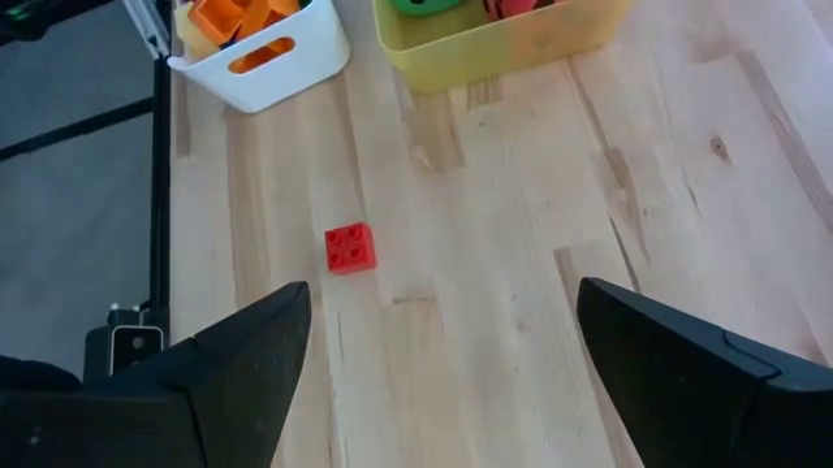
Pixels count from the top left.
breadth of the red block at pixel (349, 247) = 0.036 meters
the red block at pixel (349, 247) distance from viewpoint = 0.319 meters
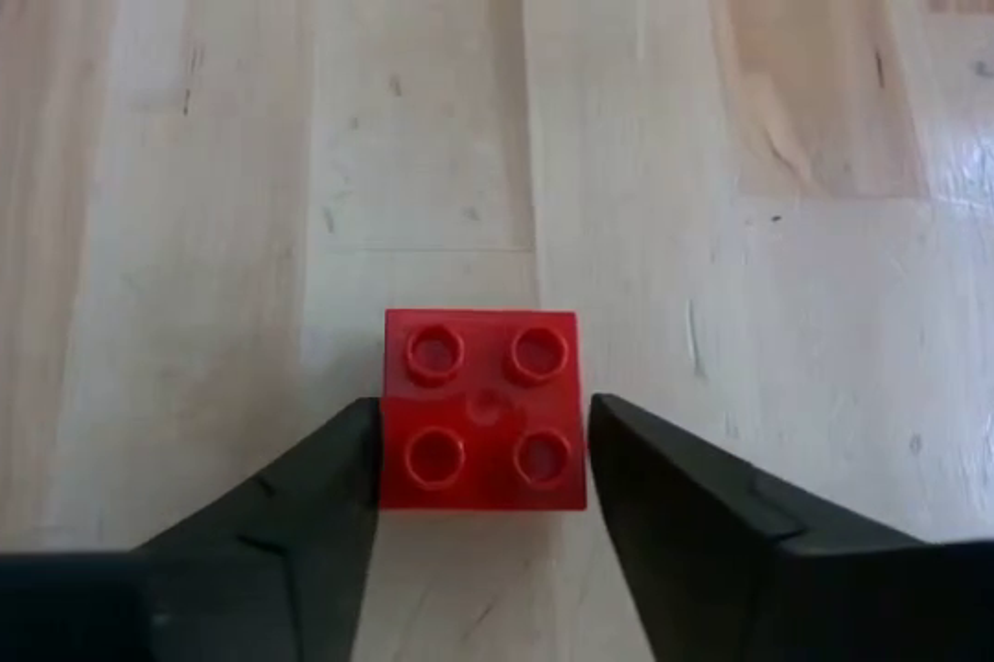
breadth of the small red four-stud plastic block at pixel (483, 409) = 0.030 meters
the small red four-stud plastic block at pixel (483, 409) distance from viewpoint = 0.090 meters
